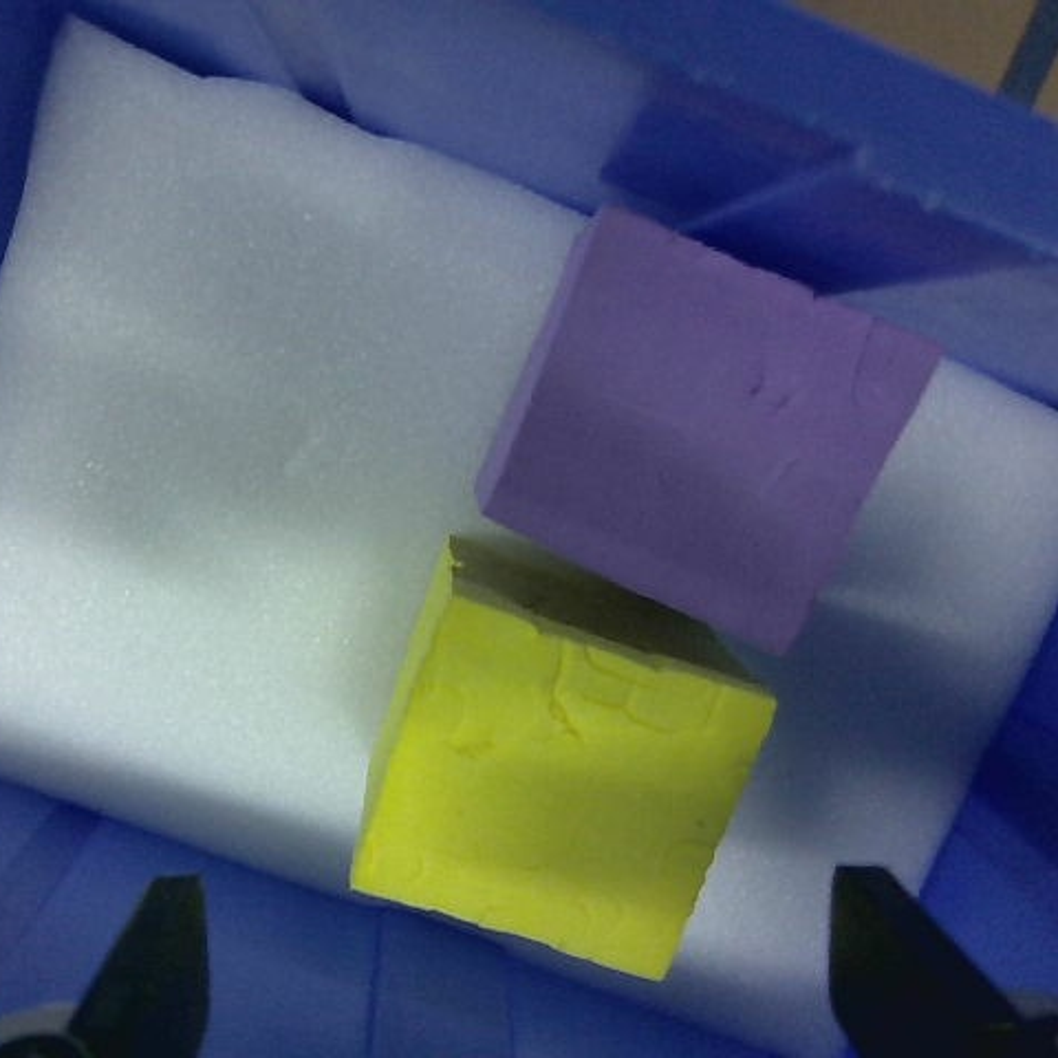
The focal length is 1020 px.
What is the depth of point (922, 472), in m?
0.227
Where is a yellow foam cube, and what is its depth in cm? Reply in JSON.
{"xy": [565, 787], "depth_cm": 18.2}
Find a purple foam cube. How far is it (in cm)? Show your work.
Location: (693, 441)
Endpoints: (628, 588), (771, 275)
Apparent size = √((771 - 628)² + (588 - 275)²) = 344 px
Physical size ≈ 5.6 cm
Depth = focal length × physical size / apparent size = 1020 × 5.6 / 344 = 16.6 cm
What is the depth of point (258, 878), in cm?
24.4
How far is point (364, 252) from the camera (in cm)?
22.2
